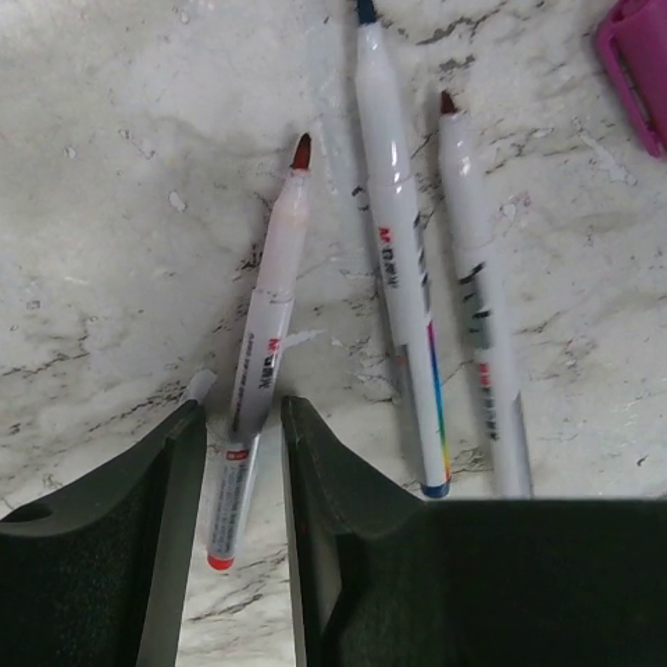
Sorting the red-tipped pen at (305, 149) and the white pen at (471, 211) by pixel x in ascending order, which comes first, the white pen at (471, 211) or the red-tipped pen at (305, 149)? the red-tipped pen
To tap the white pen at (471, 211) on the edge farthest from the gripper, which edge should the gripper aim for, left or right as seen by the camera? right
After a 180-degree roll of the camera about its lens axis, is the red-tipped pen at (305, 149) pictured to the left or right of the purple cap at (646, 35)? right
